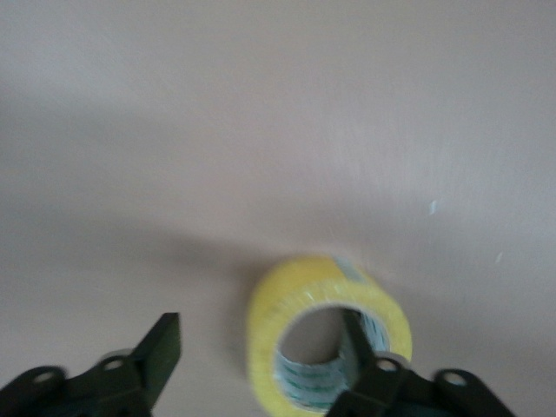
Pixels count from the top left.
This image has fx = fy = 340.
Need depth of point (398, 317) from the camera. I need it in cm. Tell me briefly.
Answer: Somewhere near 22 centimetres.
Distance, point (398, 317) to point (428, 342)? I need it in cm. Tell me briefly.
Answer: It comes to 8 centimetres.
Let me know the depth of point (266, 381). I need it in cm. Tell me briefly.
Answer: That's 21 centimetres.
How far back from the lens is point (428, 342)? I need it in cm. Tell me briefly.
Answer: The camera is 27 centimetres from point (428, 342).
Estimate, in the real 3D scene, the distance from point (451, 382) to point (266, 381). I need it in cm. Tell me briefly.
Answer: About 14 centimetres, straight-line.
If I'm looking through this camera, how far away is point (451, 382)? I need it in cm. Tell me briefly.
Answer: It's roughly 10 centimetres from the lens.
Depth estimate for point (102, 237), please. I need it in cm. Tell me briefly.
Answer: Estimated at 23 centimetres.
